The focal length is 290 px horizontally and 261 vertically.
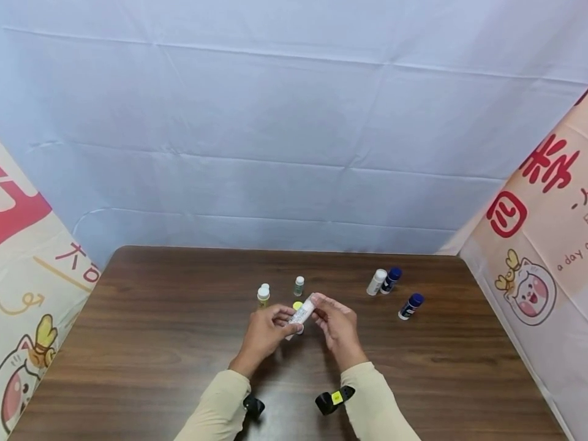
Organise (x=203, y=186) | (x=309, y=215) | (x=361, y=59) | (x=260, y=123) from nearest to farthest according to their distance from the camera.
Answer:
(x=361, y=59), (x=260, y=123), (x=203, y=186), (x=309, y=215)

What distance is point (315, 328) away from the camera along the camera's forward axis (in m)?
0.680

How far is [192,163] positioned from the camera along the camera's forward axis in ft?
1.952

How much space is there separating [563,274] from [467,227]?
25.9cm

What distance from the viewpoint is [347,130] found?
1.766ft

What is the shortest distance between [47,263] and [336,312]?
2.068 ft

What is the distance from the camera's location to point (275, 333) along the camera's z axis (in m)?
0.516

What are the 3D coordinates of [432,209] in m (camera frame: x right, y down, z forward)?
(0.331, -0.030, 0.716)

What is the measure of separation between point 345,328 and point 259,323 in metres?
0.149

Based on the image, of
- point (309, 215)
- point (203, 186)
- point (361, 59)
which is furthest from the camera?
point (309, 215)

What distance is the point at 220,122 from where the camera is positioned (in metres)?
0.522

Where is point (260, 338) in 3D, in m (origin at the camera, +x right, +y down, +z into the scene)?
(-0.059, 0.226, 0.502)

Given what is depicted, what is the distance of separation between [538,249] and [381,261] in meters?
0.358

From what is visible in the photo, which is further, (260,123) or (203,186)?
(203,186)

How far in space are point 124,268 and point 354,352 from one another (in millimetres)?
652

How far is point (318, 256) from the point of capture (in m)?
0.865

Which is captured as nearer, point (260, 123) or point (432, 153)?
point (260, 123)

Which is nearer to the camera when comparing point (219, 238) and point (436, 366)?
point (436, 366)

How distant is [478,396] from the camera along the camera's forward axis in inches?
23.52

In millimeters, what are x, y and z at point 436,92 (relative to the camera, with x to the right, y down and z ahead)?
(231, -232, 487)

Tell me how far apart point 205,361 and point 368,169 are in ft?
1.855

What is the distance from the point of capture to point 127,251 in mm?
816

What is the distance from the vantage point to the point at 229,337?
2.170 ft
